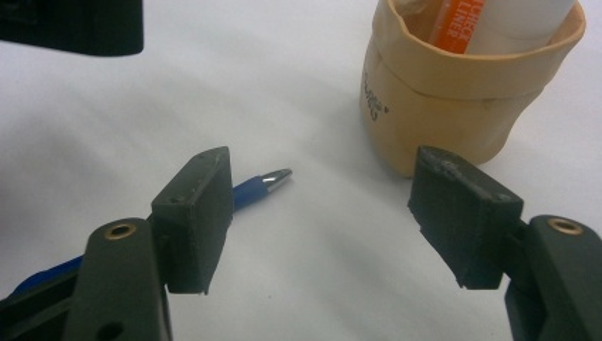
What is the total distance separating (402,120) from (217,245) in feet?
0.299

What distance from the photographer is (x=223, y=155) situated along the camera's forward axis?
94mm

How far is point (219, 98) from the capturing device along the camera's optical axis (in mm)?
209

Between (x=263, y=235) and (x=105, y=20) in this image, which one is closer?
(x=105, y=20)

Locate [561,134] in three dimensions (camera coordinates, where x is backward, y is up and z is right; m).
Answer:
(-0.171, 0.020, 0.146)

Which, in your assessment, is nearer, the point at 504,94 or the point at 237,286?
the point at 504,94

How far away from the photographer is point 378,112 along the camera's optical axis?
0.476ft

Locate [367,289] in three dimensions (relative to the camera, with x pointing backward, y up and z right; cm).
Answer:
(-13.4, -5.2, 2.9)

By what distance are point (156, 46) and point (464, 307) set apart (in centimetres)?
27.1

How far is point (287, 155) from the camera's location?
0.177 meters

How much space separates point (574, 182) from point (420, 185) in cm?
11.9

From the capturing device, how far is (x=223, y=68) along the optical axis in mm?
226

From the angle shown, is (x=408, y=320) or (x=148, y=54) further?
(x=148, y=54)

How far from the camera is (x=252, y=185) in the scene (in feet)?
0.512

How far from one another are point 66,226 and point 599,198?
269 mm

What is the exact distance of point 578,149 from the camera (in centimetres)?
16.5

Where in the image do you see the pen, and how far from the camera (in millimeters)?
(254, 188), 156 millimeters

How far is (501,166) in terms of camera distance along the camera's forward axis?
16.3 cm
